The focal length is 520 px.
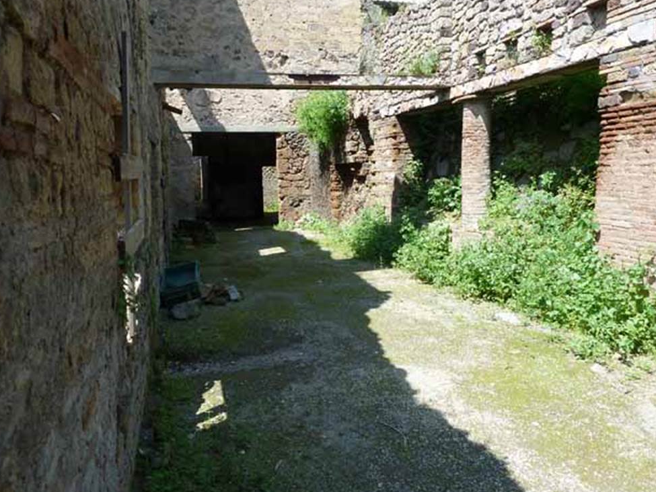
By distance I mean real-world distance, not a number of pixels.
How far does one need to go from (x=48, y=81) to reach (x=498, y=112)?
26.9ft

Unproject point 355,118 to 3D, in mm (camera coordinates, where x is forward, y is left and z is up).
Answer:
(11891, -633, 2938)

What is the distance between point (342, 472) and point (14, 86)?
8.65 ft

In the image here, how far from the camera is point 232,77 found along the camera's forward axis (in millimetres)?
7312

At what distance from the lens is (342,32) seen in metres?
13.3

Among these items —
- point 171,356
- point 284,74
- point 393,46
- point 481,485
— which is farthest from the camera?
point 393,46

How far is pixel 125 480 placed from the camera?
8.15 ft

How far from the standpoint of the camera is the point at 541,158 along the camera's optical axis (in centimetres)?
755

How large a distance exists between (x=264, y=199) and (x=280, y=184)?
318 inches

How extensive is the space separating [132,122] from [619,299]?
4.58 meters

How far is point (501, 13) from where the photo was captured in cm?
700

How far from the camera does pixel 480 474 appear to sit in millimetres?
2980

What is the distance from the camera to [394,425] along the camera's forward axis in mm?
3542

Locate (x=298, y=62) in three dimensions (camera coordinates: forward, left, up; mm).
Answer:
(13179, 757, 4687)

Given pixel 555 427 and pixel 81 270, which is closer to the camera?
pixel 81 270

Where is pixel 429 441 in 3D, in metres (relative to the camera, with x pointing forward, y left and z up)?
(3.34, -0.65, -1.25)

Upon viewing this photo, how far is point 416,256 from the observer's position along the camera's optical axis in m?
8.35

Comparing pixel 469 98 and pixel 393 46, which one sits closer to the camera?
pixel 469 98

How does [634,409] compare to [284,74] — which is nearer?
[634,409]

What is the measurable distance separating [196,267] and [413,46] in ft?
18.0

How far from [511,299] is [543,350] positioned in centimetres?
151

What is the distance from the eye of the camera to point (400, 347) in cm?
506

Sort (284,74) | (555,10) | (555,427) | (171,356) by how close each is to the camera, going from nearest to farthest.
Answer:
(555,427)
(171,356)
(555,10)
(284,74)
